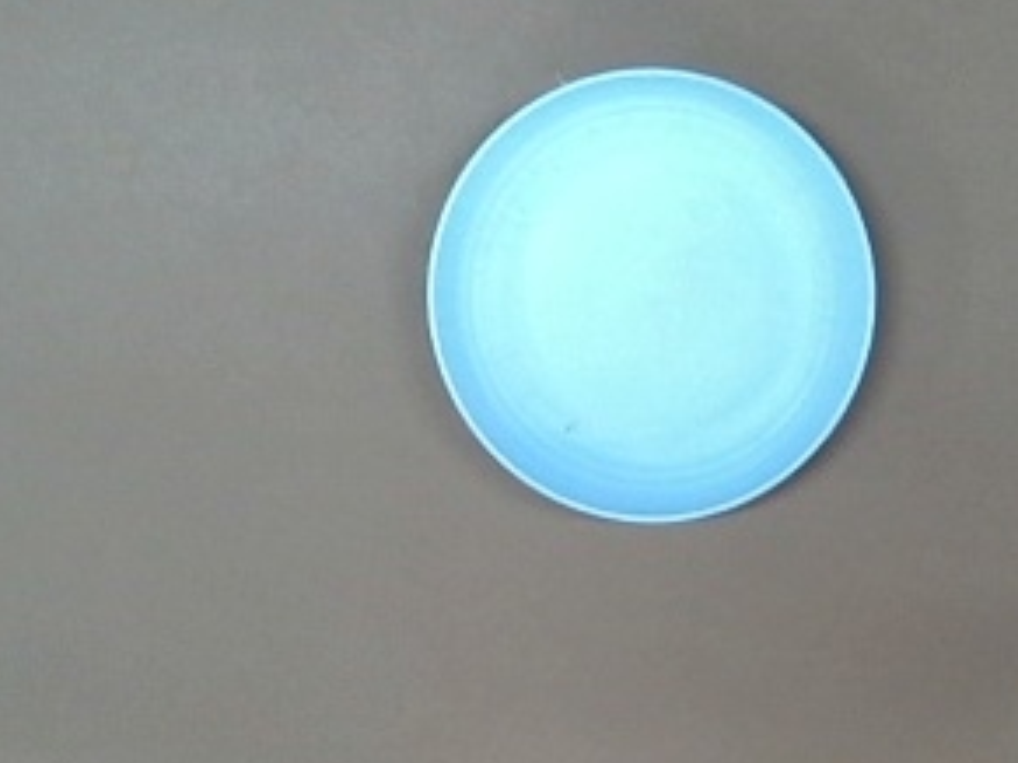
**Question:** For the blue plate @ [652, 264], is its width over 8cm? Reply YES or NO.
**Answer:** YES

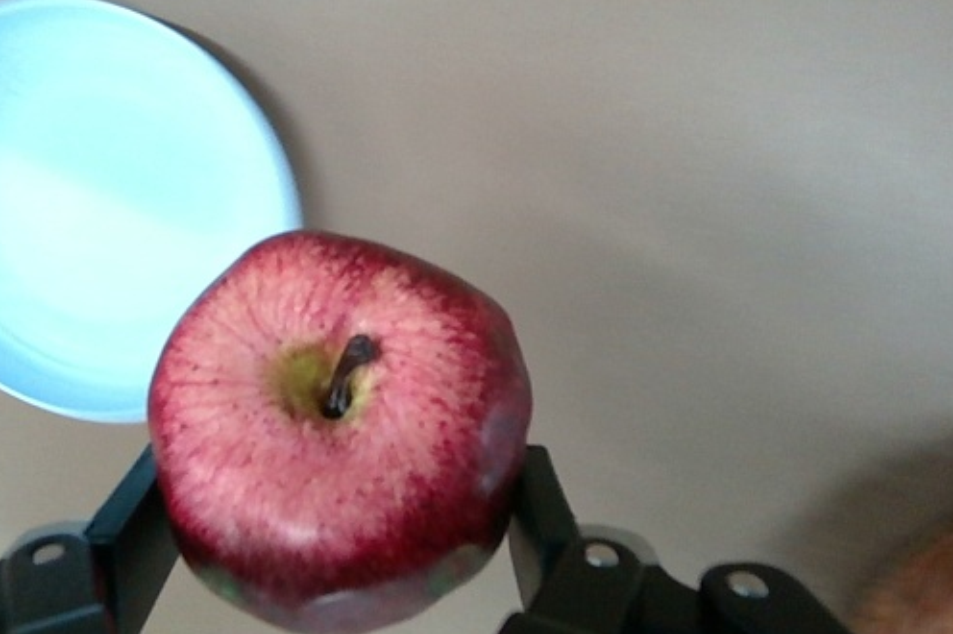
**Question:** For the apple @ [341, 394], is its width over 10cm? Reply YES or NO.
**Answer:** NO

